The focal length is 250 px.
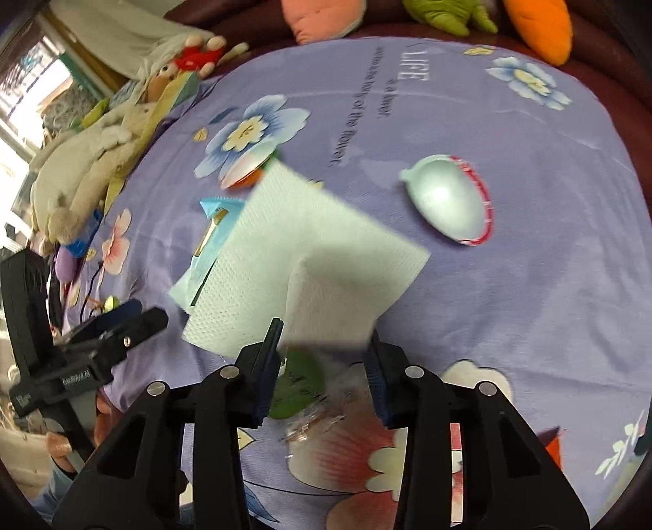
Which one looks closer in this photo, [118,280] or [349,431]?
[349,431]

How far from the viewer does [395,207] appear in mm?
183

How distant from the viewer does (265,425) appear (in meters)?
0.151

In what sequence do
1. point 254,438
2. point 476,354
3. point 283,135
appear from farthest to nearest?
point 283,135 → point 254,438 → point 476,354

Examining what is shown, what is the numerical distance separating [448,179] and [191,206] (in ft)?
0.898

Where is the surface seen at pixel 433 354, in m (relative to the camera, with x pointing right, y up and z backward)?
(0.069, -0.057, -0.138)

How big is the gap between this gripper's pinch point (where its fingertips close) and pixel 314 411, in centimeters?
6.5

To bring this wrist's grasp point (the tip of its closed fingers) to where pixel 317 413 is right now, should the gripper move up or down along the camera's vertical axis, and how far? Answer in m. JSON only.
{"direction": "down", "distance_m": 0.064}

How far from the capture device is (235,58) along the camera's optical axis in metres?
0.713

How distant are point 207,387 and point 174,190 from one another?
33.1cm

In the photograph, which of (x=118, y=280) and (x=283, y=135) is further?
(x=118, y=280)

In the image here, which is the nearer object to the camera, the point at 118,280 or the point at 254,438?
the point at 254,438

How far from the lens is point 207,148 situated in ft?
1.045

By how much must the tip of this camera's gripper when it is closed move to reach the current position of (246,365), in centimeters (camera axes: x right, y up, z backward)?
(-2.9, -0.1, 4.5)

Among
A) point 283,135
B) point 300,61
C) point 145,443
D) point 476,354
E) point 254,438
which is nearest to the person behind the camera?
point 145,443

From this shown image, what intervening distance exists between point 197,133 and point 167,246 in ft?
0.774

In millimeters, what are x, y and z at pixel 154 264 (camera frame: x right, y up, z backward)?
(-207, -2, -261)

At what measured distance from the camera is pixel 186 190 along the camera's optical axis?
29.3 cm

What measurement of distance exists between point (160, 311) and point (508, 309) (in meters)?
0.240

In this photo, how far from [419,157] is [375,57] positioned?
0.769 feet

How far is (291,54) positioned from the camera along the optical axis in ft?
1.157

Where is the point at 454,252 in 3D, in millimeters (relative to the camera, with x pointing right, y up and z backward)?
(92, 7, -157)

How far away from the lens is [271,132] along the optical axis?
0.270 metres

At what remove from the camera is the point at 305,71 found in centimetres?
31.3

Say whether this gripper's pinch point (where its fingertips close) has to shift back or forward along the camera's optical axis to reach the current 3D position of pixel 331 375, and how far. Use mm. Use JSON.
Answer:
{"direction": "forward", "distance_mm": 24}

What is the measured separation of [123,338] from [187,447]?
0.125m

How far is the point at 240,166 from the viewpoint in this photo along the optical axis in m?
0.232
